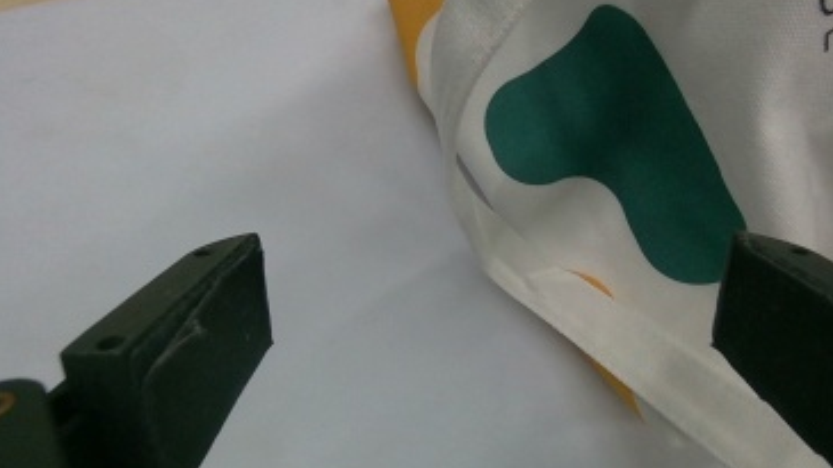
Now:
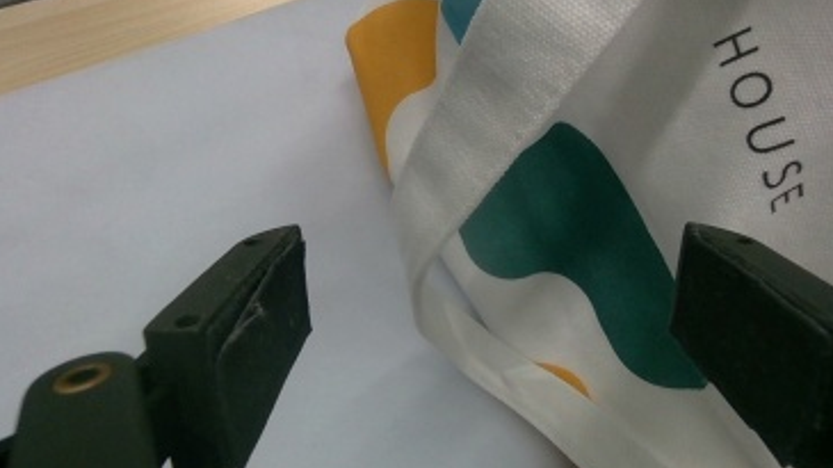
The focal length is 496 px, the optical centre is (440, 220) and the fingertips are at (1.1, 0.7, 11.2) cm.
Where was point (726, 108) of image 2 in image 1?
out of view
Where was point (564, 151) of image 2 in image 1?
[601, 39]
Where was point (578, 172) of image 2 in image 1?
[613, 59]
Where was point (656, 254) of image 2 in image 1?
[694, 131]
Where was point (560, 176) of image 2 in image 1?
[594, 71]
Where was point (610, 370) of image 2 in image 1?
[637, 271]
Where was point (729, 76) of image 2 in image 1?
out of view
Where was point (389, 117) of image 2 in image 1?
[419, 34]
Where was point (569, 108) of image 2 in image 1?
out of view
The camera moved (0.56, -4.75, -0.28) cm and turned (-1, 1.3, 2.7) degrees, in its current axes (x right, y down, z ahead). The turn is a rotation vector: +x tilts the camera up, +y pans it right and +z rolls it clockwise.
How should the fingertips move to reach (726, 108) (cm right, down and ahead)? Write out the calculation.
Same point in image 1: out of view, so can't triangulate
Depth by eye ≈ 12.3 cm
Right of the camera = (x − centre x) × depth / focal length = (726 − 440) × 12.3 / 496 = 7.1 cm
Down from the camera = (y − centre y) × depth / focal length = (108 − 220) × 12.3 / 496 = -2.8 cm
Offset = (right, down, depth) − fingertips = (7.1, -2.8, 12.3) − (1.1, 0.7, 11.2) = (6.0, -3.5, 1.1) cm
Between the fingers? no
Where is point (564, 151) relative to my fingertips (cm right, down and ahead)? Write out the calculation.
Same point in image 1: (601, 39)
Lens distortion: small
Corrected for the turn = (601, 39) rotated by (1, -1.3, -2.7) degrees = (581, 23)
Disparity in y = 23 − 151 = -128 px
Pixels from centre = 23 − 220 = -197 px
Depth = (focal length × move down − pixels from centre × move ahead) / disparity = (496 × (-4.75) − (-197) × (-0.28)) / (-128) = (-2356 − 55.16) / (-128) = -2411.16 / (-128) = 18.8 cm
Right of the camera = (x − centre x) × depth / focal length = (564 − 440) × 18.8 / 496 = 4.7 cm
Down from the camera = (y − centre y) × depth / focal length = (151 − 220) × 18.8 / 496 = -2.6 cm
Offset = (right, down, depth) − fingertips = (4.7, -2.6, 18.8) − (1.1, 0.7, 11.2) = (3.6, -3.3, 7.6) cm
Between the fingers? no
